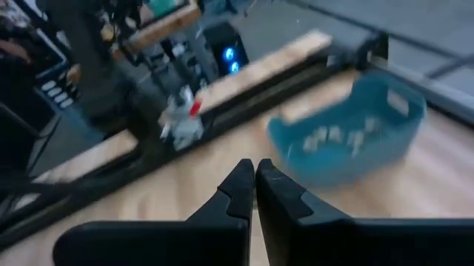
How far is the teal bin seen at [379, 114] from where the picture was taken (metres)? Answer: The teal bin seen at [379, 114] appears at a camera distance of 0.314 m.
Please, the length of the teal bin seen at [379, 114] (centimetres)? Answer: Along its longest axis, the teal bin seen at [379, 114] measures 15.8 cm.
